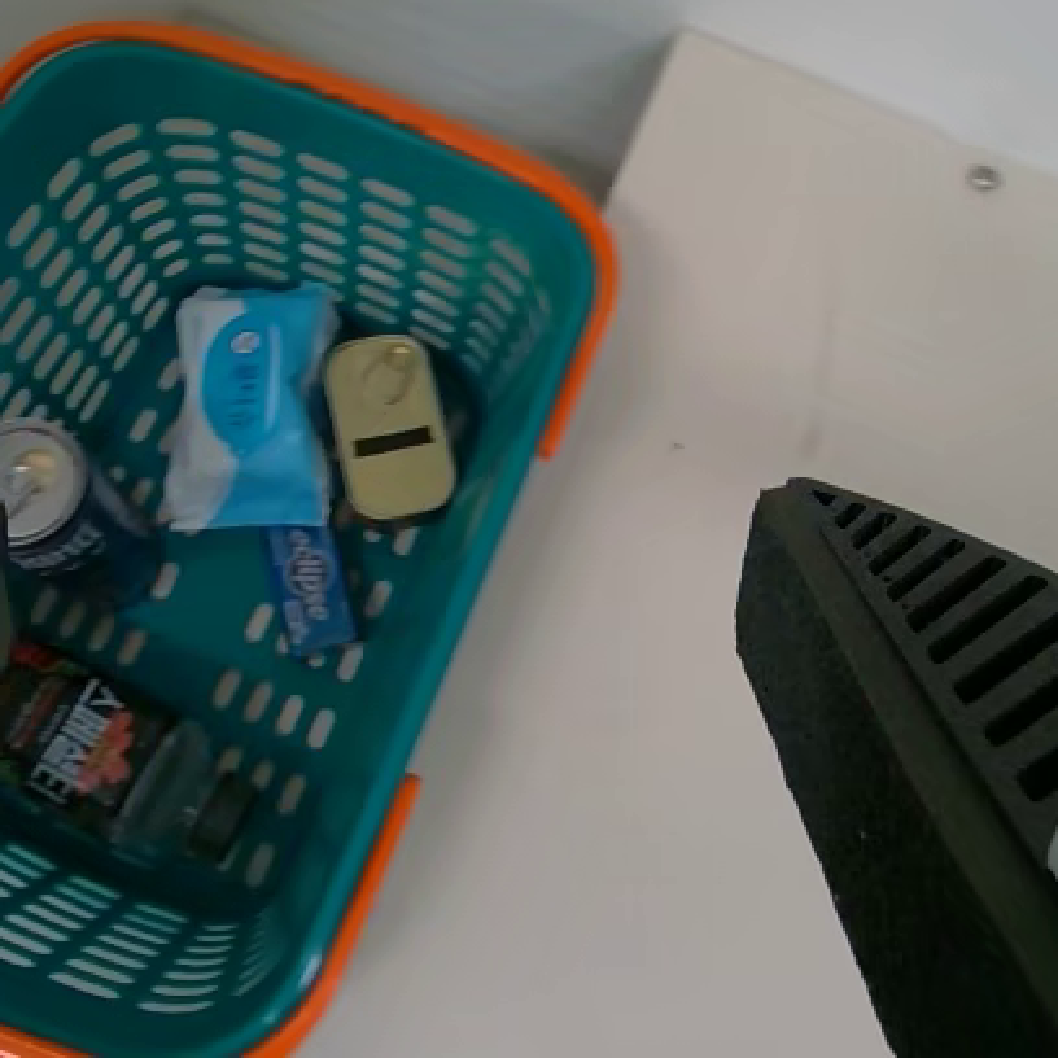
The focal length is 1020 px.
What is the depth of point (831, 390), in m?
0.465
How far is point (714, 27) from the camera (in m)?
0.520
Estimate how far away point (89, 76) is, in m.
0.437
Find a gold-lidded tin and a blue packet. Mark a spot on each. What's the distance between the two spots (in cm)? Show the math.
Gold-lidded tin: at (392, 426), depth ≈ 54.0 cm
Blue packet: at (245, 405), depth ≈ 52.7 cm
Difference in the image plane ≈ 7.7 cm
Depth difference = 54.0 − 52.7 = 1.3 cm
Distance = √(difference in the image plane² + depth difference²) = √(7.7² + 1.3²) = 7.8 cm
